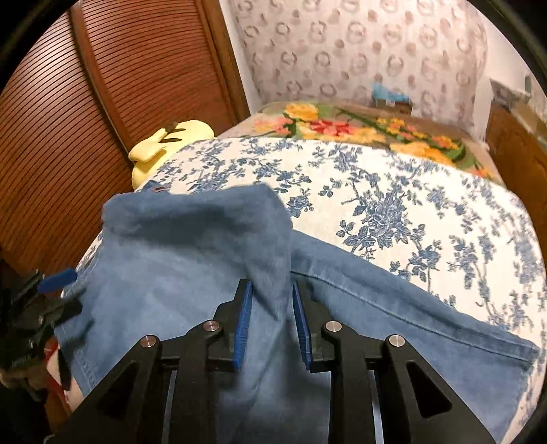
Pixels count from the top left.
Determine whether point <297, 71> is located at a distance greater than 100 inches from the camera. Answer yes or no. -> No.
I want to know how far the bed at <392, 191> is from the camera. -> 9.0 inches.
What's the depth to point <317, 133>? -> 35.8 inches.
